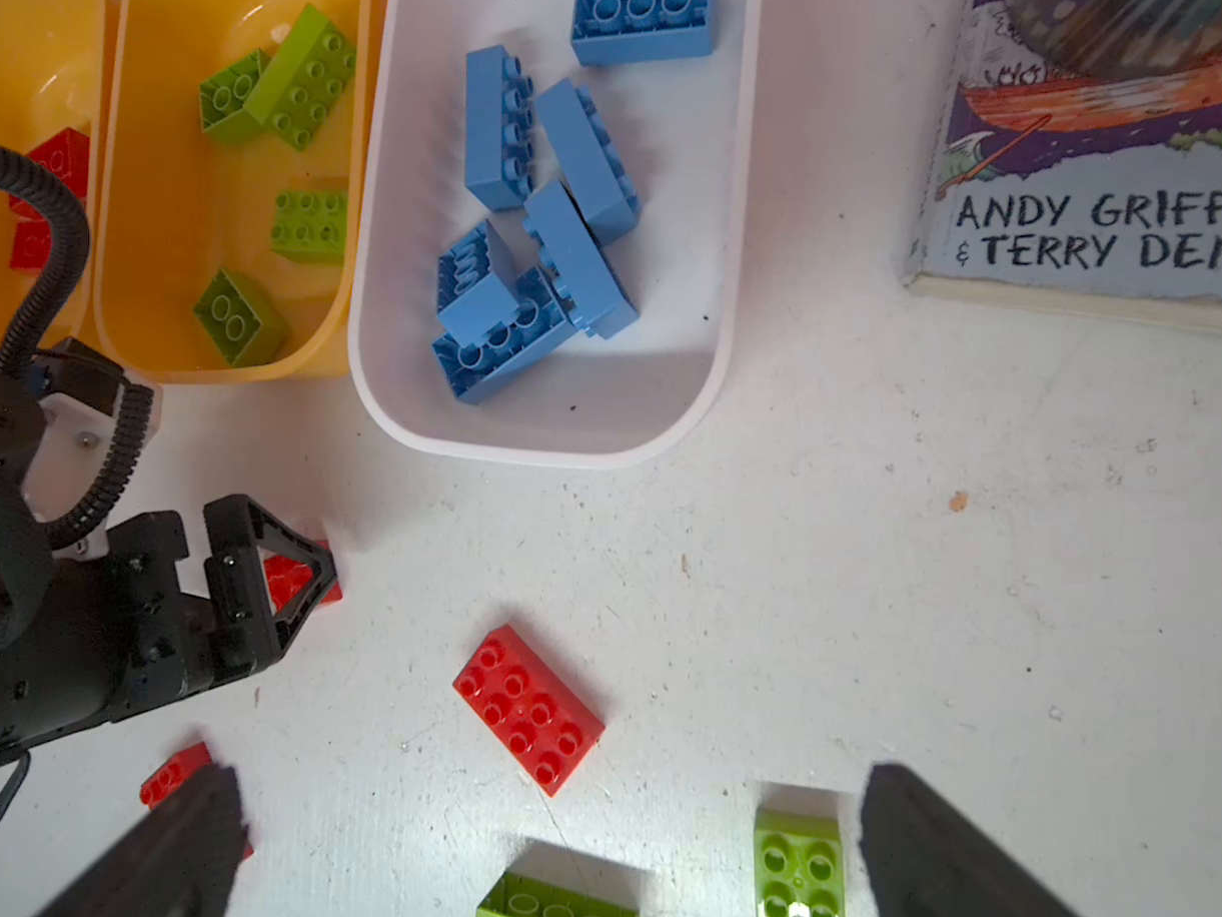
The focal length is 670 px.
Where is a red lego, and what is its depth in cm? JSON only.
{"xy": [516, 694], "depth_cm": 29.7}
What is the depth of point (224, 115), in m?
0.396
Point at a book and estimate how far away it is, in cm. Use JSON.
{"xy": [1204, 193], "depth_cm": 22.6}
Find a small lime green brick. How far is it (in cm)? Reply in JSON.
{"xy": [797, 844], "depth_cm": 25.4}
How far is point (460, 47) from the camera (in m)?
0.345
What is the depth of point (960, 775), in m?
0.255
